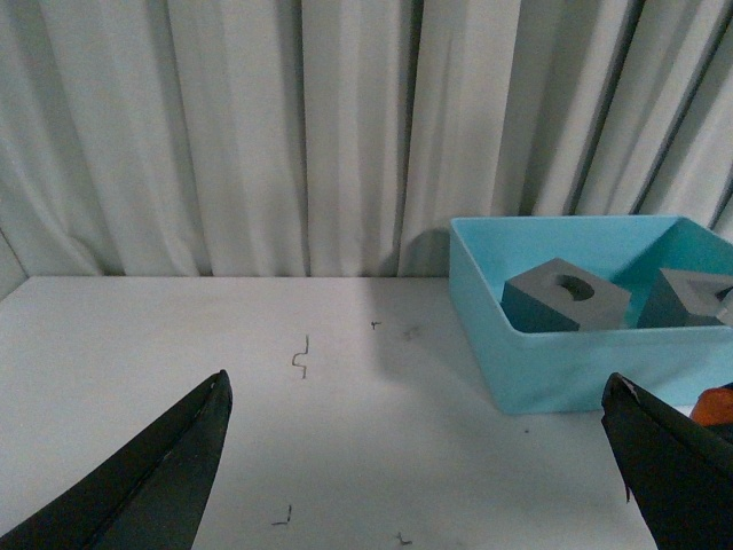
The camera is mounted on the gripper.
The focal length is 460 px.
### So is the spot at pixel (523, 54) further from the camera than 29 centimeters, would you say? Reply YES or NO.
YES

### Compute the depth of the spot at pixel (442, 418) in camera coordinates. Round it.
42 centimeters

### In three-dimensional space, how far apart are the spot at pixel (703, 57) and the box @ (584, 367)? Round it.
37 centimeters

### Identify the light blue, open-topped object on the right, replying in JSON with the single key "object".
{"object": "bin"}

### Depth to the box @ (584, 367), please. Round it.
39 centimeters

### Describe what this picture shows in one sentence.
Two dark gripper fingers reach over a pale tabletop with small dark marks, where an open light blue bin holding grey blocks stands in front of a pale curtain, with part of an orange object at the right edge.

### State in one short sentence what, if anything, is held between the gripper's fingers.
Nothing is held between the gripper's fingers.

